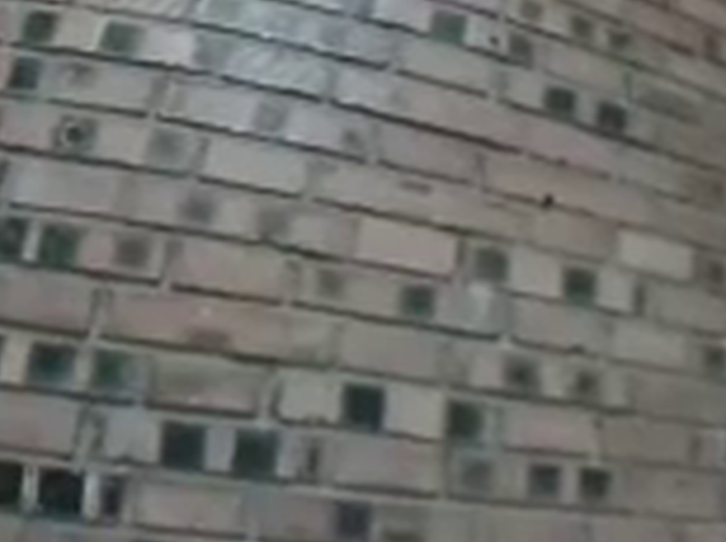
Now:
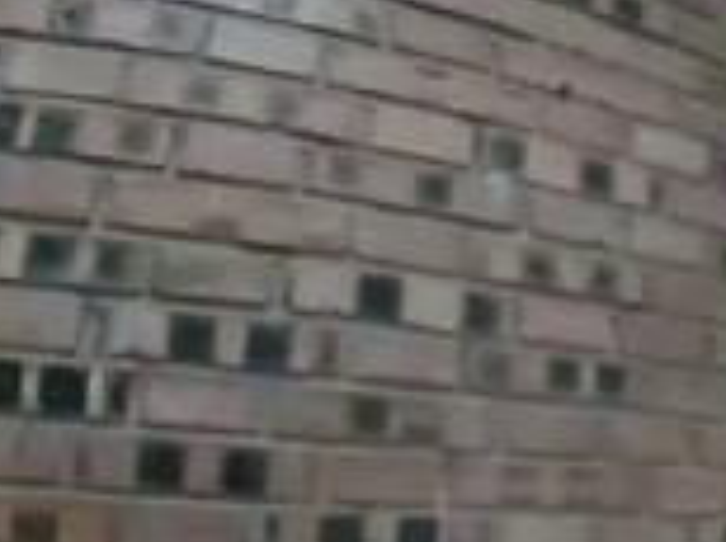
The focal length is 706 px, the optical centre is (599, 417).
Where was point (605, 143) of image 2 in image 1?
[589, 251]
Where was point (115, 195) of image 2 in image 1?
[113, 307]
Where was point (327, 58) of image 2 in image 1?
[316, 175]
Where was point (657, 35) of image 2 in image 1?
[640, 141]
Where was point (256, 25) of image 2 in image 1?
[249, 144]
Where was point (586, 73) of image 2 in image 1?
[569, 182]
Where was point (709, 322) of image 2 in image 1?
[695, 424]
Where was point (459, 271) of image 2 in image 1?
[442, 379]
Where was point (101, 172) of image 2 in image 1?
[100, 285]
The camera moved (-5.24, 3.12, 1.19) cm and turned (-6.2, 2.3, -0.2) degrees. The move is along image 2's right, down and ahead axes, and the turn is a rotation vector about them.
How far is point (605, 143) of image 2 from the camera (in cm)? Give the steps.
Match in image 1: (589, 251)
Lens distortion: too large to triangulate
Estimated depth ≈ 79.9 cm
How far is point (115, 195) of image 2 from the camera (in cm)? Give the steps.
Match in image 1: (113, 307)
Lens distortion: too large to triangulate
Estimated depth ≈ 56.2 cm
